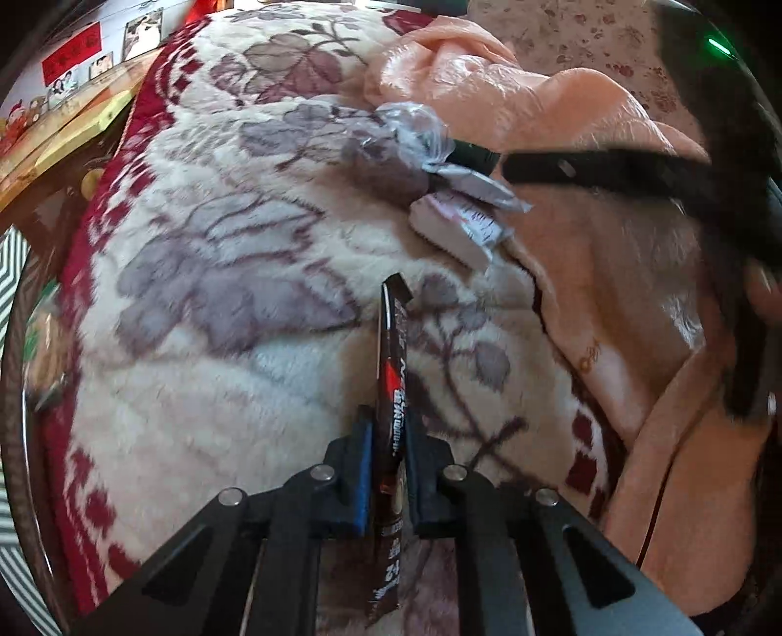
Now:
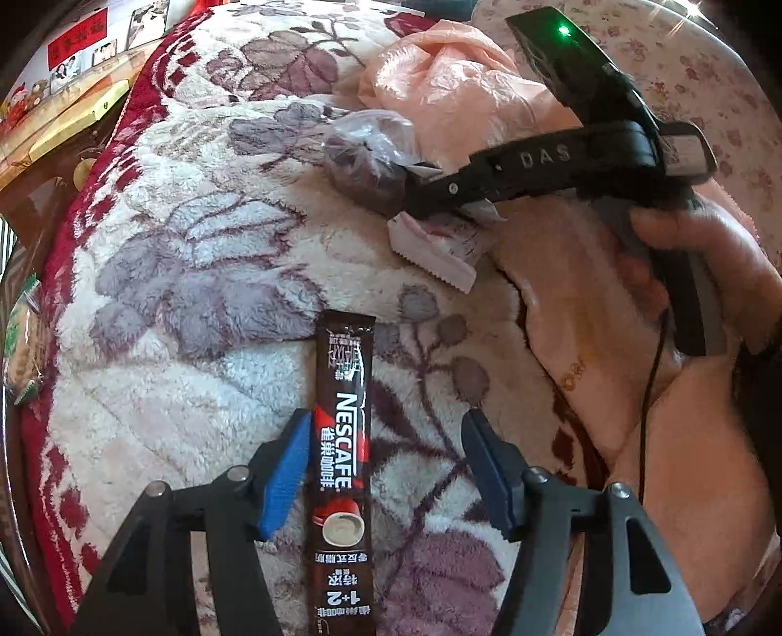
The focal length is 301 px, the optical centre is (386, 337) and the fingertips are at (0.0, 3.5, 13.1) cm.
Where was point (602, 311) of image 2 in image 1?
[614, 295]
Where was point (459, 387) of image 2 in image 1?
[482, 371]
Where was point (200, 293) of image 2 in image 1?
[225, 290]
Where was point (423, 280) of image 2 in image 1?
[443, 269]
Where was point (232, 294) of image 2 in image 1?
[258, 289]
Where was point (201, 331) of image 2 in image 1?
[229, 326]
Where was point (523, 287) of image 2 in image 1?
[538, 274]
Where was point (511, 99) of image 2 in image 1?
[518, 90]
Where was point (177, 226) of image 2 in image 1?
[196, 227]
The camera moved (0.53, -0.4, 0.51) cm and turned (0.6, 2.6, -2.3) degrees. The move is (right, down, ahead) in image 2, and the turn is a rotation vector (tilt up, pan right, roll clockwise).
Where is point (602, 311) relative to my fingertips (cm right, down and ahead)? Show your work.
In image 1: (614, 295)
Lens distortion: too large to triangulate
Depth ≈ 17.5 cm
Right of the camera ≈ 15.5 cm
Down from the camera ≈ -1.9 cm
From the fingertips = (right, down, depth) − fingertips = (15.5, -1.9, 17.5) − (0.0, 3.5, 13.1) = (15.5, -5.4, 4.4) cm
Between the fingers? no
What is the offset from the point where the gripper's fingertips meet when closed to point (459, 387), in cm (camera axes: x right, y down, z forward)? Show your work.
In image 1: (482, 371)
Lens distortion: small
Corrected for the turn = (482, 371) rotated by (-0.6, -2.6, 2.3) degrees = (466, 377)
Disparity in y = 377 − 387 = -10 px
Pixels from centre = 377 − 337 = 40 px
Depth = (focal length × move down − pixels from centre × move ahead) / disparity = (301 × (-0.4) − 40 × 0.51) / (-10) = (-120.4 − 20.4) / (-10) = -140.8 / (-10) = 14.1 cm
Right of the camera = (x − centre x) × depth / focal length = (459 − 386) × 14.1 / 301 = 3.4 cm
Down from the camera = (y − centre y) × depth / focal length = (387 − 337) × 14.1 / 301 = 2.3 cm
From the fingertips = (right, down, depth) − fingertips = (3.4, 2.3, 14.1) − (0.0, 3.5, 13.1) = (3.4, -1.2, 1.0) cm
Between the fingers? maybe
